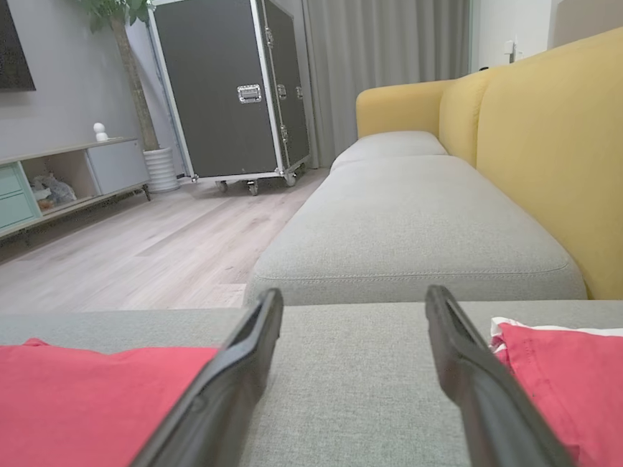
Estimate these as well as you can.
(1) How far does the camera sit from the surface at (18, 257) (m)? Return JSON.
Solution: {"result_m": 2.05}
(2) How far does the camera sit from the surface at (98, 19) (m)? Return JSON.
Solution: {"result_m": 3.08}
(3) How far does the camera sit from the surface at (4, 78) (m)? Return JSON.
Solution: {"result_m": 2.28}
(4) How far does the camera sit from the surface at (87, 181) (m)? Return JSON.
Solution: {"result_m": 2.55}
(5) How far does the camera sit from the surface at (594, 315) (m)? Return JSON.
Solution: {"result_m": 0.32}
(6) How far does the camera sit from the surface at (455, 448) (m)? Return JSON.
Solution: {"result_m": 0.19}
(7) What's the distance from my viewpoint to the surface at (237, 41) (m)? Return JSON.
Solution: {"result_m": 2.43}
